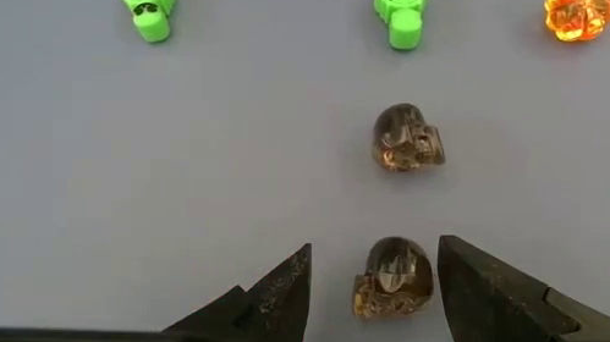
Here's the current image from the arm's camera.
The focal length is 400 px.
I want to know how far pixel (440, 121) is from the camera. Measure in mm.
135
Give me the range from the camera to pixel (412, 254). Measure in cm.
10.7
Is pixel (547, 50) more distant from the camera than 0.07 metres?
yes
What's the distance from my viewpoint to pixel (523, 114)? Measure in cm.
13.3
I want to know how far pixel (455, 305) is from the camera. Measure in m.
0.088
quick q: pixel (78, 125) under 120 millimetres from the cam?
no
